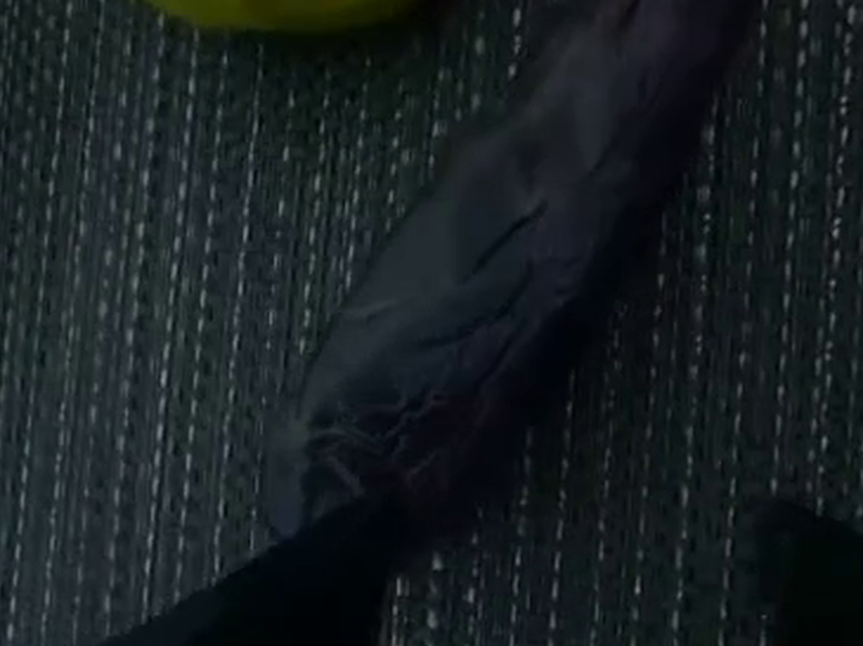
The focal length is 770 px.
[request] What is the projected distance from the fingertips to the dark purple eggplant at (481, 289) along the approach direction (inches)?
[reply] 0.4 inches
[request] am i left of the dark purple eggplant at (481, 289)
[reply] no
